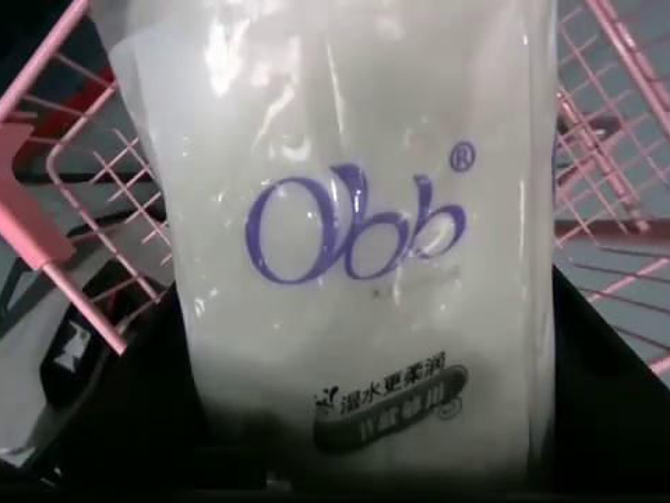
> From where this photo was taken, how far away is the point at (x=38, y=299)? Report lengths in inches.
30.6 inches
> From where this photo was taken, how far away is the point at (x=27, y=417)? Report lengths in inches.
32.2 inches
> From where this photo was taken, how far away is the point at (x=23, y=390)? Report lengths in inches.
31.8 inches
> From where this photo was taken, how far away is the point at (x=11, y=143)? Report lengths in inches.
10.5 inches
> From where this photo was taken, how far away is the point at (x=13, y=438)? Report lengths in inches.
32.7 inches
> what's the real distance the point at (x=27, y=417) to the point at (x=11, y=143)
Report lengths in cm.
76.3 centimetres
